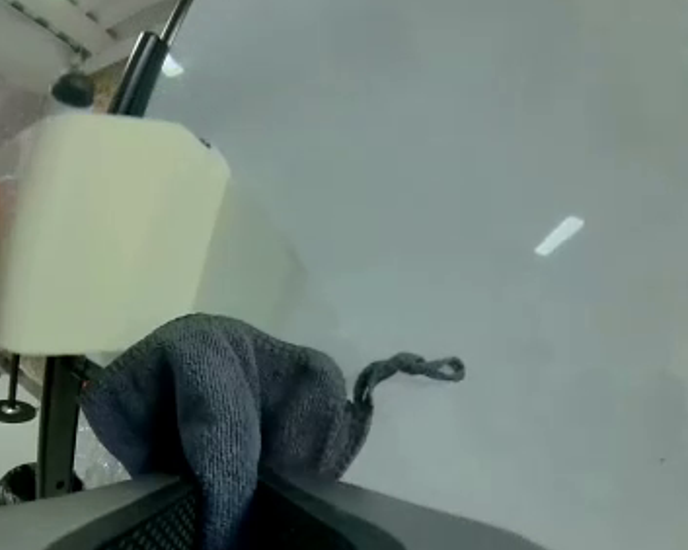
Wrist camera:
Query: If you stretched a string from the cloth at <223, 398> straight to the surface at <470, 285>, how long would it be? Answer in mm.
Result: 142 mm
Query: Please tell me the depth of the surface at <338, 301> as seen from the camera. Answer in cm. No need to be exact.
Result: 17 cm
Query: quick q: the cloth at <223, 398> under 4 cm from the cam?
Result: no
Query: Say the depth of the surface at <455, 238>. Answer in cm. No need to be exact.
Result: 17 cm
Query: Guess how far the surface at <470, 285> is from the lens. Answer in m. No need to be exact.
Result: 0.17 m
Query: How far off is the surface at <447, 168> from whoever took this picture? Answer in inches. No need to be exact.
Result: 7 in
